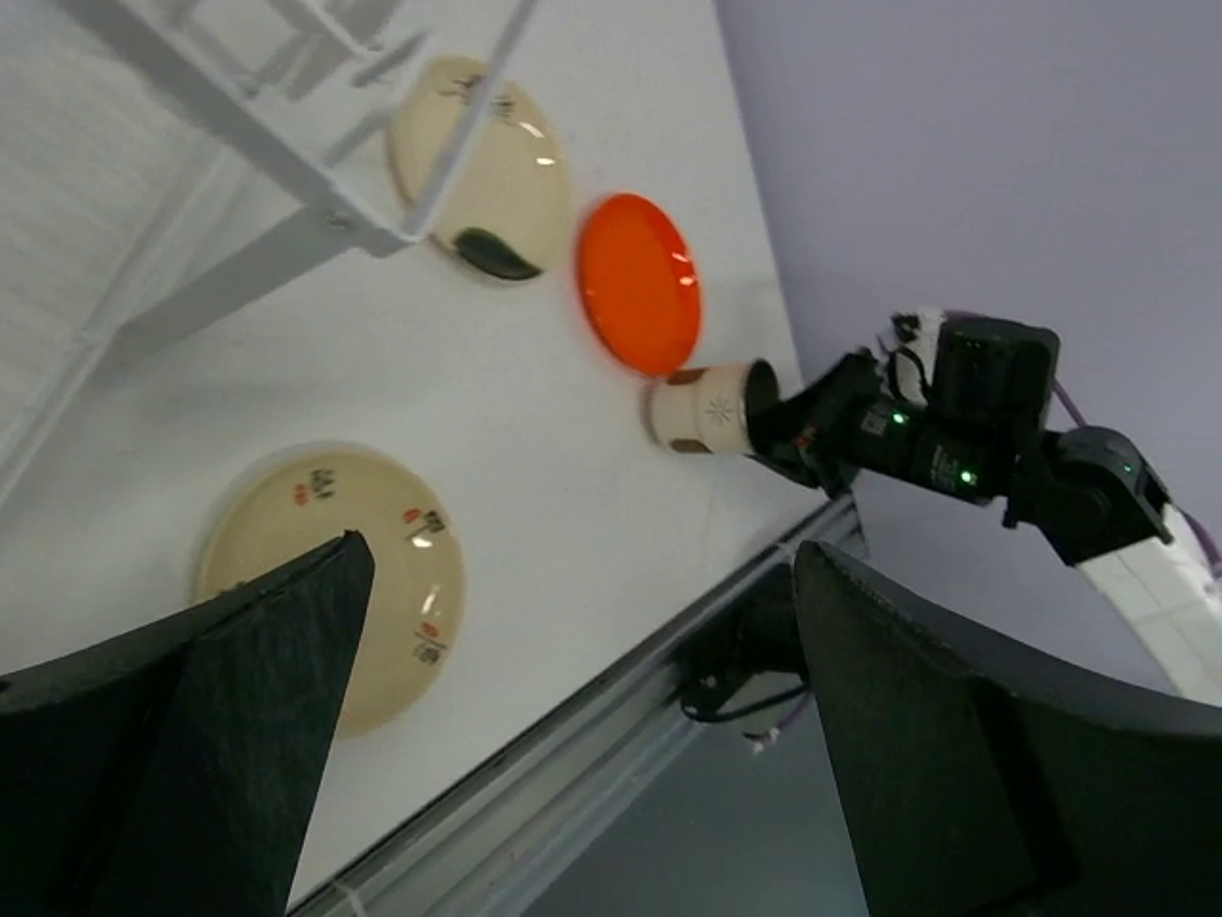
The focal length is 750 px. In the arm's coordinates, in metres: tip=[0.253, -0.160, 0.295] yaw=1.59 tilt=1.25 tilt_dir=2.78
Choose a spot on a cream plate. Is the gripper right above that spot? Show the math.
Cream plate: pixel (319, 495)
Going straight down, the gripper lands at: (137, 580)
Error right in the image ≈ 0.082 m
Error up in the image ≈ 0.048 m
Image right, in the arm's axes = (cos(yaw), sin(yaw)) = (cos(1.59), sin(1.59)) = (-0.019, 1.000)
Image up, in the arm's axes = (-sin(yaw), cos(yaw)) = (-1.000, -0.019)
Move = error right * image right + error up * image up = 0.082 * (-0.019, 1.000) + 0.048 * (-1.000, -0.019) = (-0.050, 0.081) m
Goal = tip + move = (0.253, -0.160) + (-0.050, 0.081) = (0.203, -0.079) m
Length of the move = sqrt((-0.050)^2 + 0.081^2) = 0.095 m
Lined up (within 0.02 m)? 0.095 >= 0.02, so no
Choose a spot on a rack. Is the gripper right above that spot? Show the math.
Rack: pixel (252, 109)
Going straight down, the gripper lands at: (137, 580)
Error right in the image ≈ -0.057 m (as if seen from straight overhead; perspective puts the point's pixel right of the landing spot)
Error up in the image ≈ 0.089 m
Image right, in the arm's axes = (cos(yaw), sin(yaw)) = (cos(1.59), sin(1.59)) = (-0.019, 1.000)
Image up, in the arm's axes = (-sin(yaw), cos(yaw)) = (-1.000, -0.019)
Move = error right * image right + error up * image up = -0.057 * (-0.019, 1.000) + 0.089 * (-1.000, -0.019) = (-0.088, -0.059) m
Goal = tip + move = (0.253, -0.160) + (-0.088, -0.059) = (0.165, -0.219) m
Length of the move = sqrt((-0.088)^2 + (-0.059)^2) = 0.106 m
Lined up (within 0.02 m)? 0.106 >= 0.02, so no
